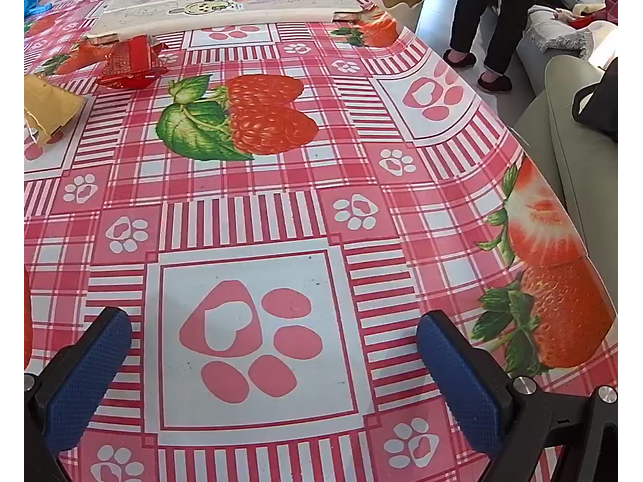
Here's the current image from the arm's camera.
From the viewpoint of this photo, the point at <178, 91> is 177 mm away.
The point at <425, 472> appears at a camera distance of 93 mm.
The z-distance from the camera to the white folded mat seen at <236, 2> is 240 mm.
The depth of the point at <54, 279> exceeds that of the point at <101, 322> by 21 mm.
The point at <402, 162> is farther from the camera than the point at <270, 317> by 48 mm.
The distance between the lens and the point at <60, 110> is 142 mm.
